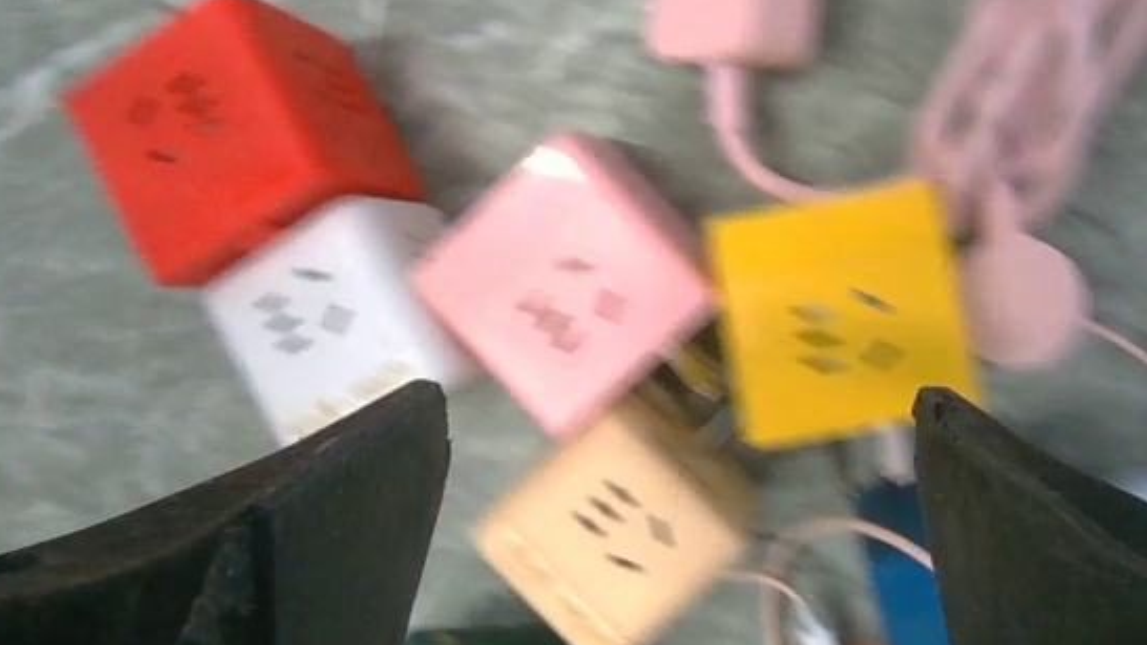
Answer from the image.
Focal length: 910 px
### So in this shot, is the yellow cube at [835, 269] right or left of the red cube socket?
right

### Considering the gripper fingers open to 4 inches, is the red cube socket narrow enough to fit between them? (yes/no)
yes

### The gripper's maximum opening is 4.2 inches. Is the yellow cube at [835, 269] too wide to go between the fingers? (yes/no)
no

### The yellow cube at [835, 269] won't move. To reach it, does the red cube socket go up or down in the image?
down

